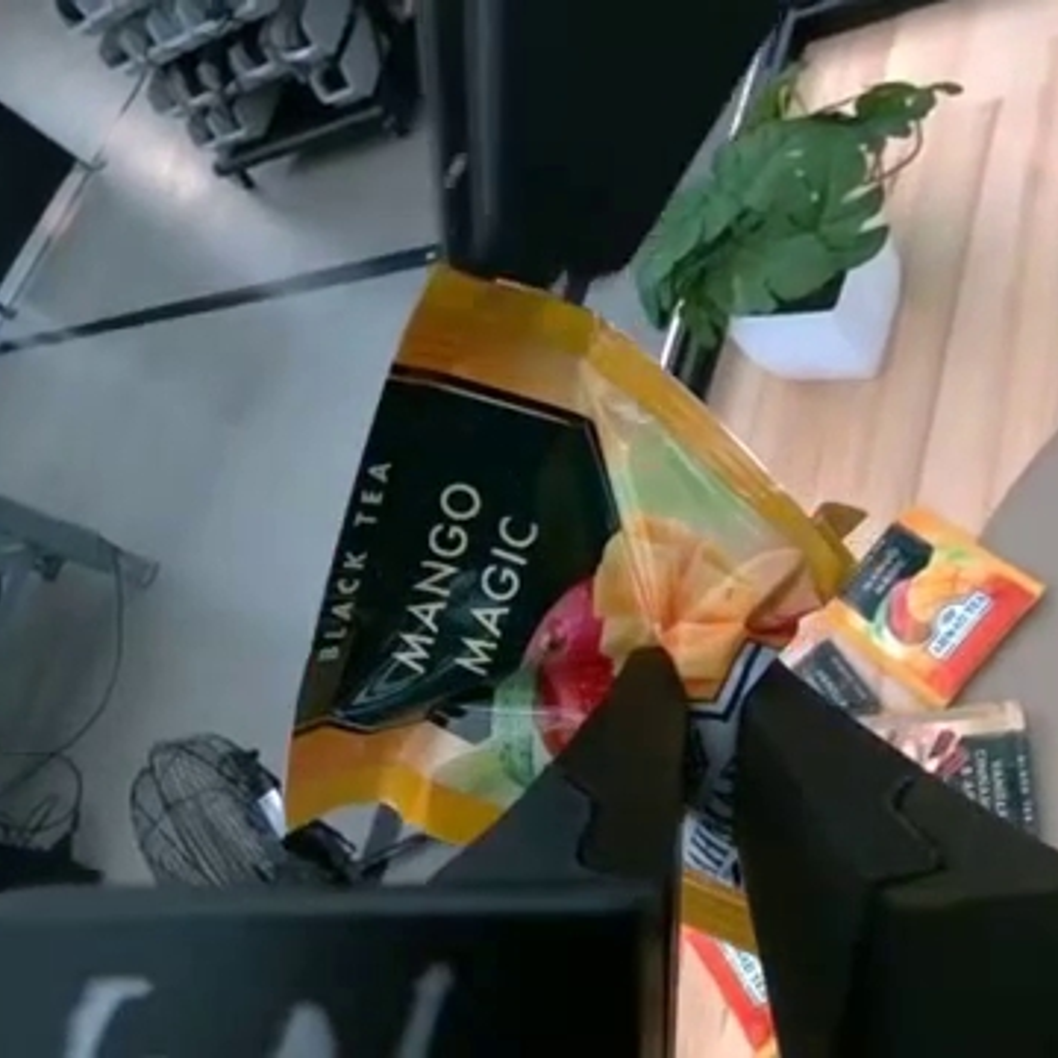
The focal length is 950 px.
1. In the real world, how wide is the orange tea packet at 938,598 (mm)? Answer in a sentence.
My estimate is 70mm.
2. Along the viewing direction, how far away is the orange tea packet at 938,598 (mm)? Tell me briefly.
Looks like 403mm.
